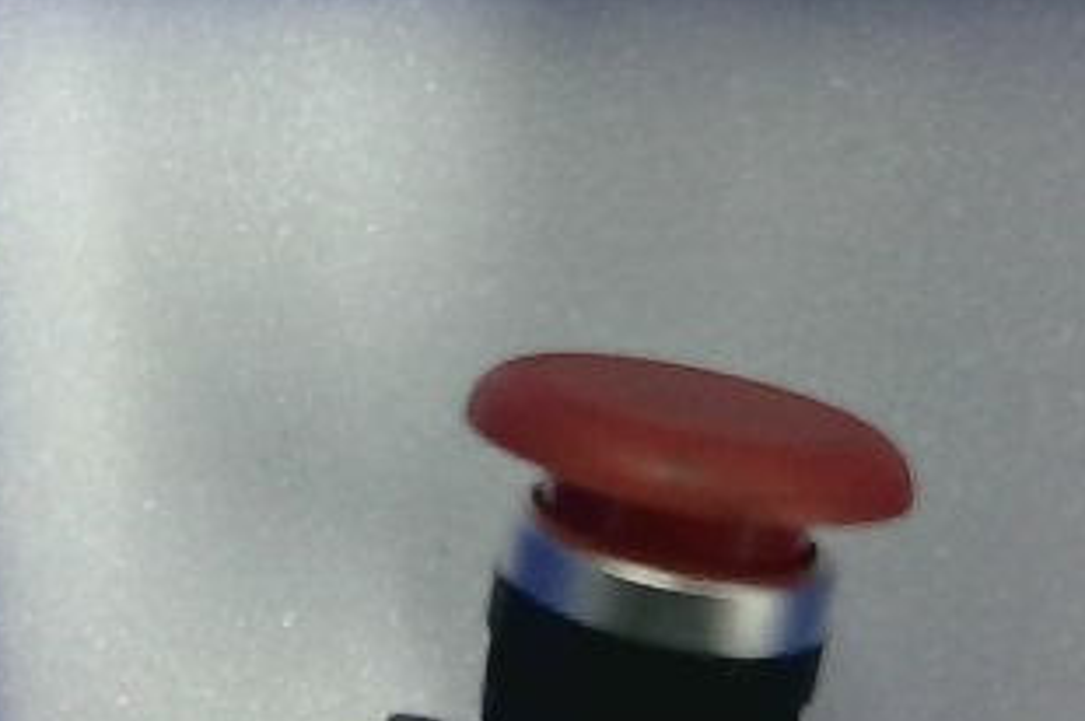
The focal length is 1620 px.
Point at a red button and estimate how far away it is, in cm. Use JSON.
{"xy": [684, 470], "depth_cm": 13.3}
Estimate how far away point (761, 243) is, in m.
0.19
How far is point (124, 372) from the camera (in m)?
0.20
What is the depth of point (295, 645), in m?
0.20
